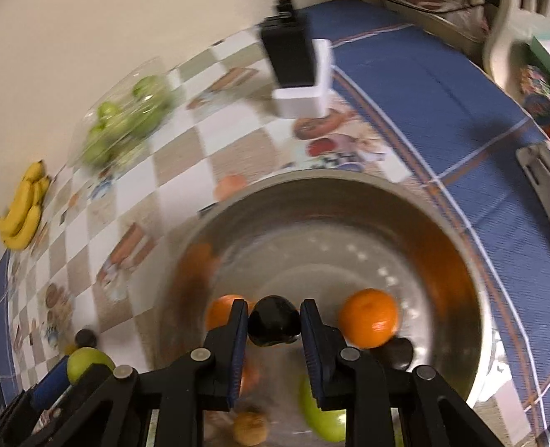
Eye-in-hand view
- Relative to the camera, is the dark fruit at (399, 353) nearer than the bowl at (314, 189)? Write 1 for yes and 0 for no.
- 1
- Depth of the green mango at (322, 421) from the viewer?
- The distance from the camera to the green mango at (322, 421) is 11.2 centimetres.
- please estimate depth for pixel (449, 375)
- Measured from the camera, pixel (449, 375) is 11.5 centimetres away.
- From this vantage point, how far off is the small brownish fruit at (250, 427)?
- The depth at the small brownish fruit at (250, 427) is 13.3 centimetres.
- As seen in the photo, which lies farther from the camera: the dark avocado at (275, 326) or pixel (135, 128)?
- Of the dark avocado at (275, 326) and pixel (135, 128), the more remote from the camera is pixel (135, 128).
- Which is farther away in this picture, pixel (465, 190) or pixel (114, 293)?
- Looking at pixel (465, 190) and pixel (114, 293), the one further back is pixel (114, 293).
